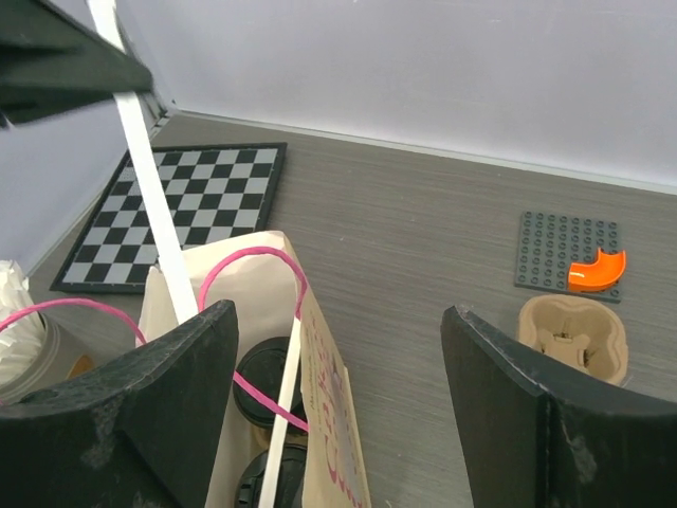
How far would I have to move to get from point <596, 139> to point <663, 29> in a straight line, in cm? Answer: Best guess: 16.8 cm.
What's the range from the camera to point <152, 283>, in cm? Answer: It's 35.9 cm away.
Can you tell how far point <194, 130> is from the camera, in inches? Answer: It's roughly 36.2 in from the lens.
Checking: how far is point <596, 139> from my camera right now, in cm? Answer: It's roughly 66.6 cm from the lens.
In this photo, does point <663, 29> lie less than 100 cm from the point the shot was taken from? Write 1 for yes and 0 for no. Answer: 1
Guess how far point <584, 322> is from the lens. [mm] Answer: 498 mm.
